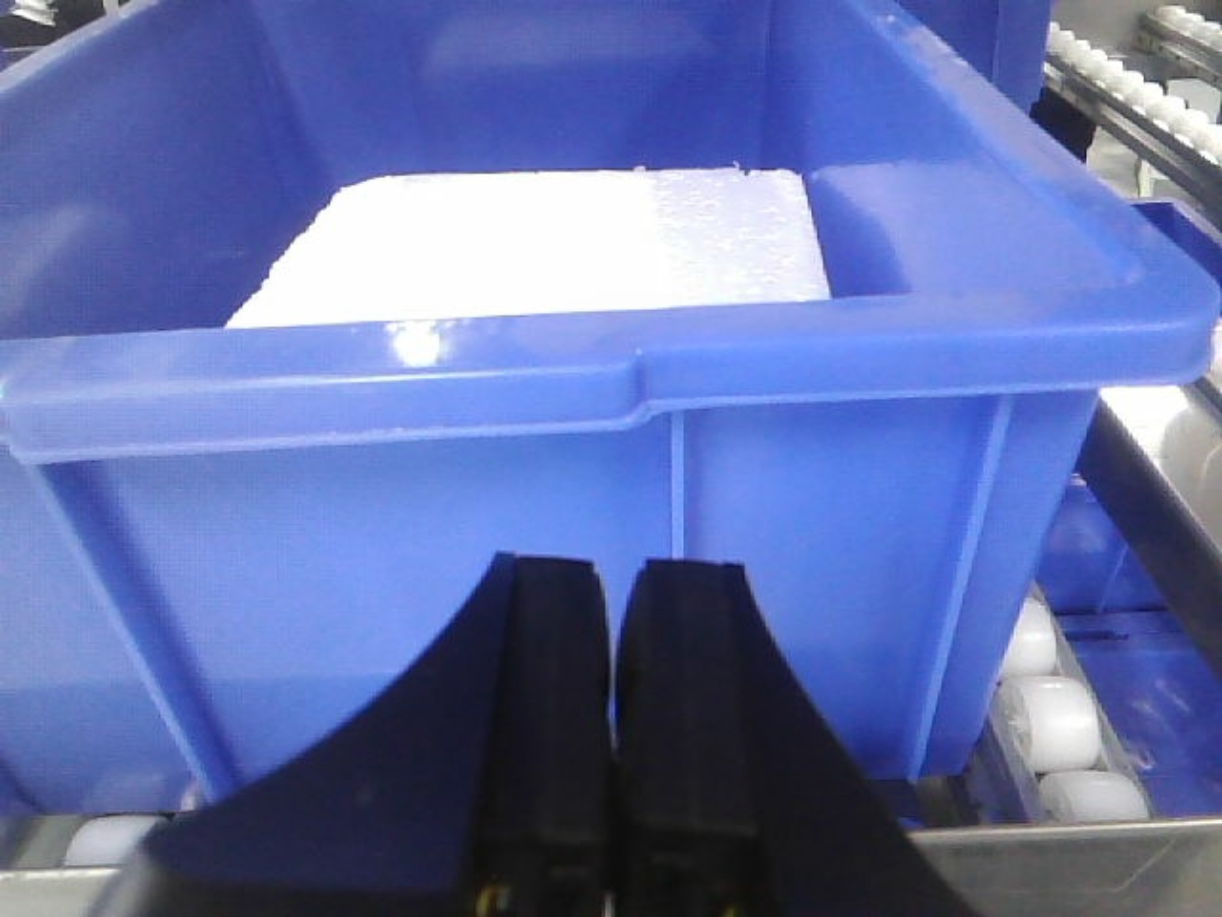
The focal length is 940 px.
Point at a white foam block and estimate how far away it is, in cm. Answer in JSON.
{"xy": [510, 243], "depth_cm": 43.0}
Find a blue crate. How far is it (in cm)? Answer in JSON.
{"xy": [249, 516], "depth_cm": 21.1}
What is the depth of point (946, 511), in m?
0.218
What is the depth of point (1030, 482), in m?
0.211
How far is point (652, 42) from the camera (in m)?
0.578
